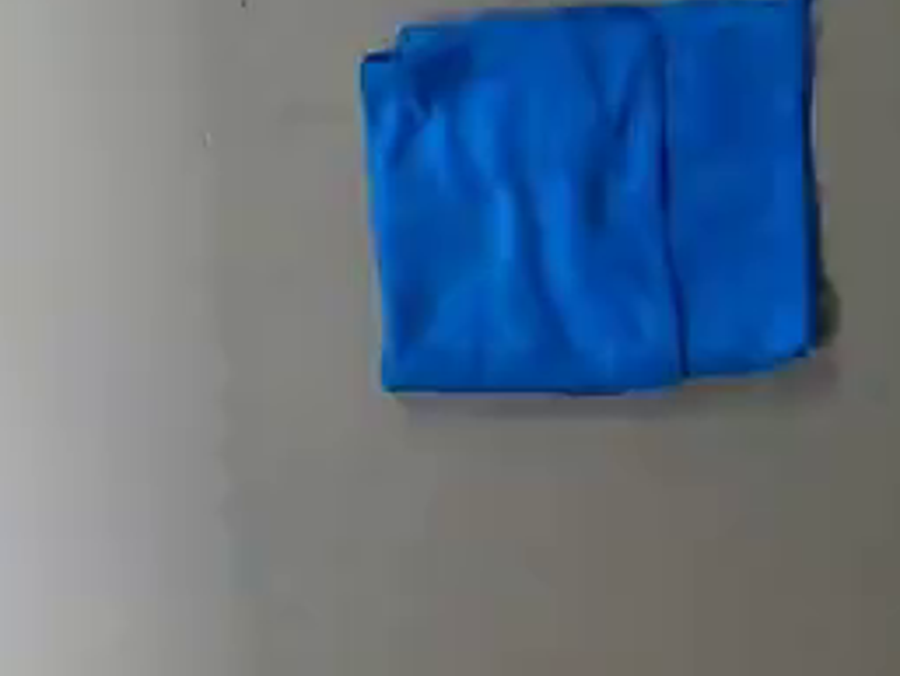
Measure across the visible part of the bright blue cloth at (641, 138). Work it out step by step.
Physical span ~ 16.9 cm
Edge pixels: (370, 159), (806, 126)
Span in pixels = sqrt((806 - 370)**2 + (159 - 126)**2) = 437 px
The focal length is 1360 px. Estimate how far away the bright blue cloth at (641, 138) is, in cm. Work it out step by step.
Distance = focal length * physical span / span in pixels = 1360 * 16.9 / 437 = 52.6 cm
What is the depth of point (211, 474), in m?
0.577
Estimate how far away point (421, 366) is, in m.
0.549
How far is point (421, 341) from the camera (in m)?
0.548
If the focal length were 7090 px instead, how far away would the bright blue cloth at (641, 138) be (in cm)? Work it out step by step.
Distance = focal length * physical span / span in pixels = 7090 * 16.9 / 437 = 274.2 cm
